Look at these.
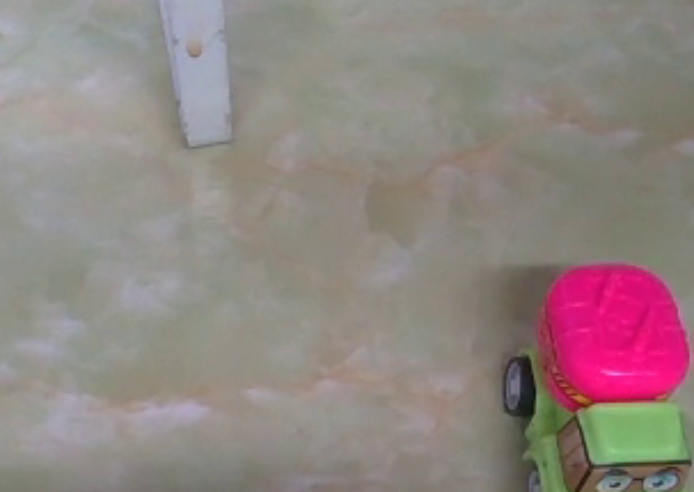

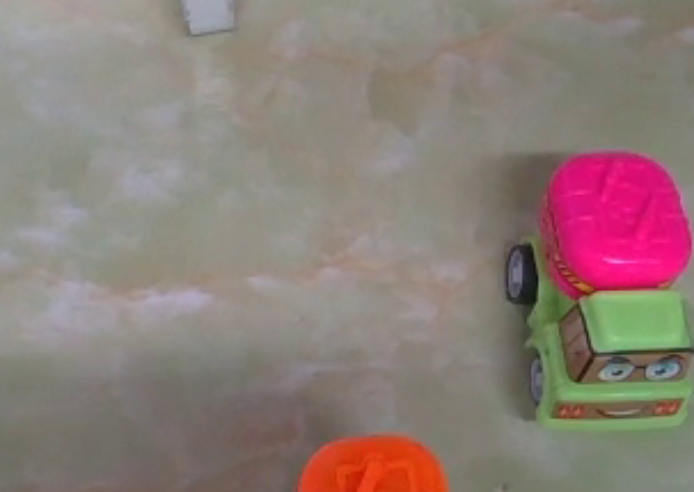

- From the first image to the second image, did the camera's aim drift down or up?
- down
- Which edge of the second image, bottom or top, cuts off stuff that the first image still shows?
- top
